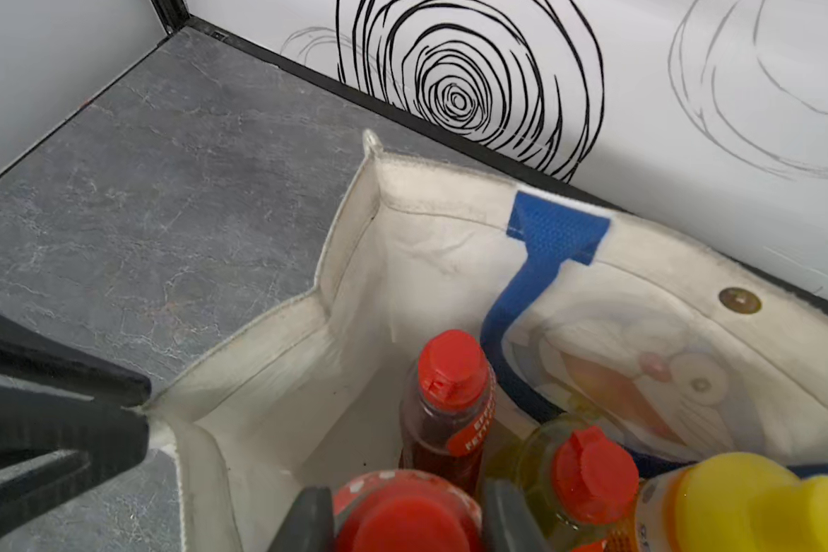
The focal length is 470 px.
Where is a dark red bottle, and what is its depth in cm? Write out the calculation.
Position in the image: (448, 396)
Opposite edges: (403, 397), (492, 419)
Apparent span = sqrt((492 - 403)^2 + (419 - 397)^2) = 92 px
Physical span ≈ 4.1 cm
Distance = focal length * physical span / apparent span = 470 * 4.1 / 92 = 20.9 cm
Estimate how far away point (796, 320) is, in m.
0.169
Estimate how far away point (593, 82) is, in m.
0.432
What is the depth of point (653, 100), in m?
0.412
